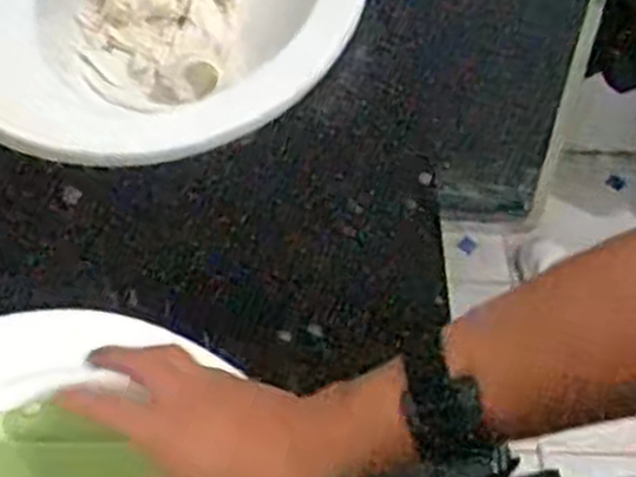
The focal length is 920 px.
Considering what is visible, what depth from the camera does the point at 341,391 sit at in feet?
1.62

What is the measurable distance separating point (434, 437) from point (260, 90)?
41.8 cm

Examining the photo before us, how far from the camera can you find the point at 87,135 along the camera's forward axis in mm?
773

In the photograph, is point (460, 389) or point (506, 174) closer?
point (460, 389)

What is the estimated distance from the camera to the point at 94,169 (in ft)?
2.49

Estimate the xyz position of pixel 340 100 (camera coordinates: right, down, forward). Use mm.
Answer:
(20, -127, 848)

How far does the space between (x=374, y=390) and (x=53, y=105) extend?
1.497 ft

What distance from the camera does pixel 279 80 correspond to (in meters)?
0.81

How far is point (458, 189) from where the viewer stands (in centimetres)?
165.3

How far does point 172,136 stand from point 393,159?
0.618 feet

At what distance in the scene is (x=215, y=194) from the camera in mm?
770

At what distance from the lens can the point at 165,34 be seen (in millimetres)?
982

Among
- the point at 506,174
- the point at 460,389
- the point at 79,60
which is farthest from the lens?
the point at 506,174

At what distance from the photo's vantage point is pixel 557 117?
1.64 metres

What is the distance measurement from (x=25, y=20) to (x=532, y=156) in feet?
3.31

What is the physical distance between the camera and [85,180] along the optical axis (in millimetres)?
757

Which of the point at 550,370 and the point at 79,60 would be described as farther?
the point at 79,60

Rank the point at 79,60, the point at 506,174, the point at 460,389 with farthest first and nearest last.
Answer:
1. the point at 506,174
2. the point at 79,60
3. the point at 460,389

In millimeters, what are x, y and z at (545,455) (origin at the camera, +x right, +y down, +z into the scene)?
(111, 105, 474)

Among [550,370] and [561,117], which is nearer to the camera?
[550,370]

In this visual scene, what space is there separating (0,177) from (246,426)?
0.36m

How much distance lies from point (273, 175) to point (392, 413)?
1.118 ft

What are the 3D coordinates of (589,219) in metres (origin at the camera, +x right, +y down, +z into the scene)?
(0.478, -0.038, 1.678)
